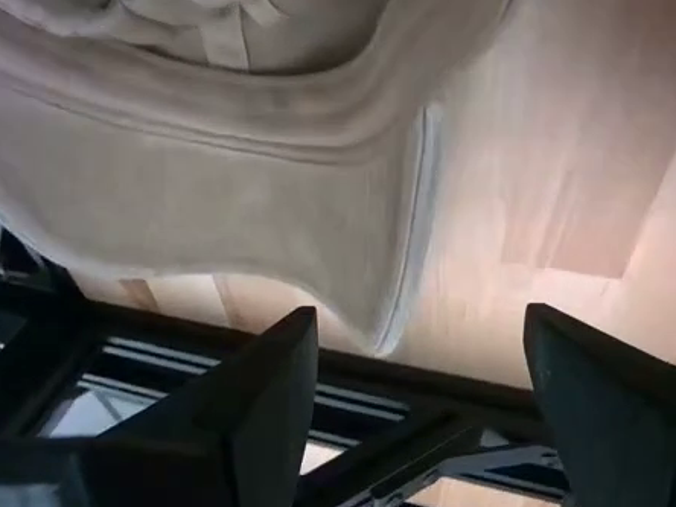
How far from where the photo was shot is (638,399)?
6.6 cm

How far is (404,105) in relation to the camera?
13.4 centimetres

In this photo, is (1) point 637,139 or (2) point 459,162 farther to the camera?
(2) point 459,162

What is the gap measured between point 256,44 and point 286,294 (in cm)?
11.5

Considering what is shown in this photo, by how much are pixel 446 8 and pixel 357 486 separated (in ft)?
0.605

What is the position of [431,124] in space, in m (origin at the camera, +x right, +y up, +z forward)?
(0.027, 0.037, 0.138)

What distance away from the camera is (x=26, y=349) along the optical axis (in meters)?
0.274

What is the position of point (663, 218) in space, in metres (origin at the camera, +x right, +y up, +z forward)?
(0.095, 0.010, 0.136)

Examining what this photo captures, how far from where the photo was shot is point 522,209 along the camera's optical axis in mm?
151

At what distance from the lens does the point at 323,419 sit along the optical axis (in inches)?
9.49

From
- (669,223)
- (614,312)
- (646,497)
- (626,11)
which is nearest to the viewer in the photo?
(646,497)

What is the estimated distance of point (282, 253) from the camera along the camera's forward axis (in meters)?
0.185

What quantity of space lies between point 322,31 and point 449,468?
18.1 cm

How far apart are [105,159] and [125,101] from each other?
0.088ft

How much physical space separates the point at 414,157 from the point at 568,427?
86 mm

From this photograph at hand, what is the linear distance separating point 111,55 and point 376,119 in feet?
0.253

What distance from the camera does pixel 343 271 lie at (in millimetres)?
182

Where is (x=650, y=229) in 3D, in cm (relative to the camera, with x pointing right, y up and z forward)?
(9.4, 0.7, 14.0)

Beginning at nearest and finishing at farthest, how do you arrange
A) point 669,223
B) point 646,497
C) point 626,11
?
point 646,497, point 626,11, point 669,223

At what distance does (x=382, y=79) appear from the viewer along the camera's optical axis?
129mm

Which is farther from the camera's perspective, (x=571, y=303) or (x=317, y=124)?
(x=571, y=303)

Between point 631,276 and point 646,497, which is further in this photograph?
point 631,276

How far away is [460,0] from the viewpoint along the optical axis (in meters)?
0.112
